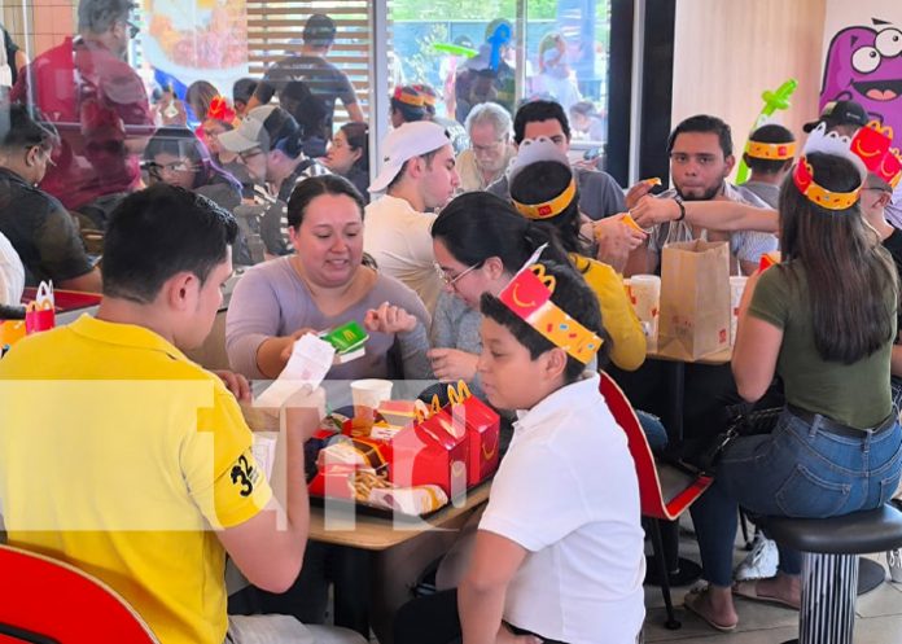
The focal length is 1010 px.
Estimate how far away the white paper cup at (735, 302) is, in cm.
337.3
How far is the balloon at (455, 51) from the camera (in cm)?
573.8
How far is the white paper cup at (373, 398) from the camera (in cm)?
237.1
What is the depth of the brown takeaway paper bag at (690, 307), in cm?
314.3
